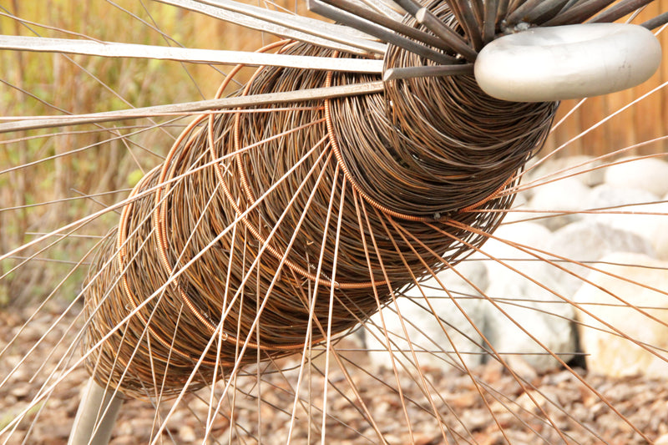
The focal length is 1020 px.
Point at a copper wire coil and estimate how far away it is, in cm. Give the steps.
Position in the image: (299, 220)
Edge pixels: (88, 334), (553, 103)
Size in the image = sqrt((553 - 88)**2 + (334 - 103)**2) = 519 px
Actual size ~ 74.2 cm
Depth = focal length * actual size / size in the image = 1020 * 74.2 / 519 = 145.8 cm
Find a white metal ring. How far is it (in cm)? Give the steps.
Position in the image: (567, 62)
Edge pixels: (475, 72), (660, 52)
Size in the image = sqrt((660 - 475)**2 + (72 - 52)**2) = 186 px
Actual size ~ 19.3 cm
Depth = focal length * actual size / size in the image = 1020 * 19.3 / 186 = 105.8 cm
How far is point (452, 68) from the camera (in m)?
1.16
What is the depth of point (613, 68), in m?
1.04
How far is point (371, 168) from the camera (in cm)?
133.9
